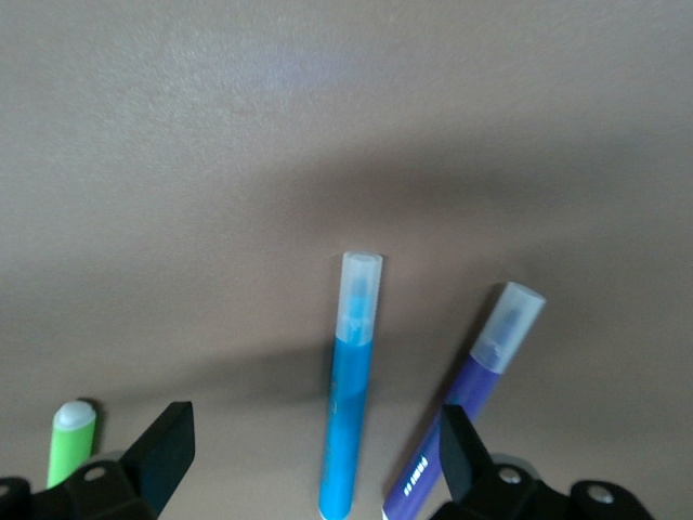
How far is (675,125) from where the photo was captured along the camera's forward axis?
15.7 centimetres

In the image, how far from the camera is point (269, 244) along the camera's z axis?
0.169m

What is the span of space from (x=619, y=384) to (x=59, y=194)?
252 mm

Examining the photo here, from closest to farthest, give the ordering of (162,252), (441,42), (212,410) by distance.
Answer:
(441,42) < (162,252) < (212,410)

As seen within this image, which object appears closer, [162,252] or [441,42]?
[441,42]

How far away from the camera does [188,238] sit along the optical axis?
0.168 meters

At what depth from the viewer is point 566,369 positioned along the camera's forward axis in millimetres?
186

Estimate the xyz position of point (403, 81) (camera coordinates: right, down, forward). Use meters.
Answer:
(0.020, -0.066, 0.152)

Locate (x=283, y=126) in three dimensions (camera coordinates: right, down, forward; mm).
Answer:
(-25, -51, 156)

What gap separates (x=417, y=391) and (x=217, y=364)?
0.090 m

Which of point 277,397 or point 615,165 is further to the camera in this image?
point 277,397

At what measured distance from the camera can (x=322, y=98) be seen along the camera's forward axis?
0.504 ft

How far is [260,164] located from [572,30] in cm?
12.3

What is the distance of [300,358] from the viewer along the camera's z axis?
18.4cm

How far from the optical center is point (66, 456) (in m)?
0.183

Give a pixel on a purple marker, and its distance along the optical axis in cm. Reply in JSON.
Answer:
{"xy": [478, 401], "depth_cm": 17.7}

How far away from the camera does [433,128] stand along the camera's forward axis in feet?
0.514

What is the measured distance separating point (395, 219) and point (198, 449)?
0.142 m

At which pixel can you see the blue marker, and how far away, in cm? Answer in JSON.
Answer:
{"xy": [351, 401], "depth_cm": 17.8}
